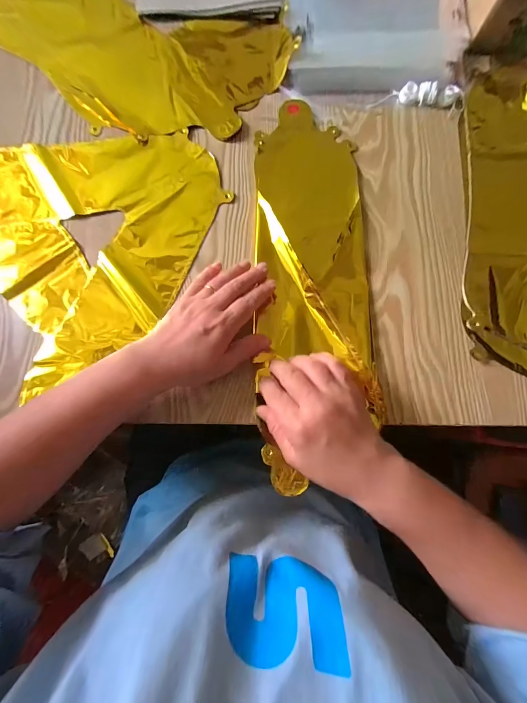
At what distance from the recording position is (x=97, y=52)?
418 mm

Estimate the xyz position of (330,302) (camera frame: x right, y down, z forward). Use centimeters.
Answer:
(7.4, -5.4, 33.4)

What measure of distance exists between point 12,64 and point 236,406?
0.554 metres

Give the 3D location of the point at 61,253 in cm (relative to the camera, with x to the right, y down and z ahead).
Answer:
(-23.3, -11.3, 34.9)

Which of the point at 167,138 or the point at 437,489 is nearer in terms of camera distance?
the point at 437,489

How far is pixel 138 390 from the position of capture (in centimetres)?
27.2

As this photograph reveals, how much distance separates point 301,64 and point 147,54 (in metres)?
0.211

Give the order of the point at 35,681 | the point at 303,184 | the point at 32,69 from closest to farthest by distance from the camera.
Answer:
1. the point at 35,681
2. the point at 303,184
3. the point at 32,69

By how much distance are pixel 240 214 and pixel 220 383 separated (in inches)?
8.07

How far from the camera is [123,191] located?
0.370 metres

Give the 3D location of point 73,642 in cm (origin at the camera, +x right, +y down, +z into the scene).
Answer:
(-11.7, 18.0, 18.7)

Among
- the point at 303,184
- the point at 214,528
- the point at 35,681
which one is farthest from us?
the point at 303,184

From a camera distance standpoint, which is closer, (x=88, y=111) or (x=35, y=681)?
(x=35, y=681)

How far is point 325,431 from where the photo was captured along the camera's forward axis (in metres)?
0.236

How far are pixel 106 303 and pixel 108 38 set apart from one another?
39.6 cm

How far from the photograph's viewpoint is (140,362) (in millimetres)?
261

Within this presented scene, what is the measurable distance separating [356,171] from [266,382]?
0.948ft

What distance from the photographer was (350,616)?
18.2cm

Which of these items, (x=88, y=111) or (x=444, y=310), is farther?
(x=88, y=111)

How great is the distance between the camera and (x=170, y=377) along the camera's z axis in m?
0.275

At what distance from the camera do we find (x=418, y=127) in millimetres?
394

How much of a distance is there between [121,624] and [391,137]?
54.6 centimetres

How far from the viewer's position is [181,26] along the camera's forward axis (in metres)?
0.425
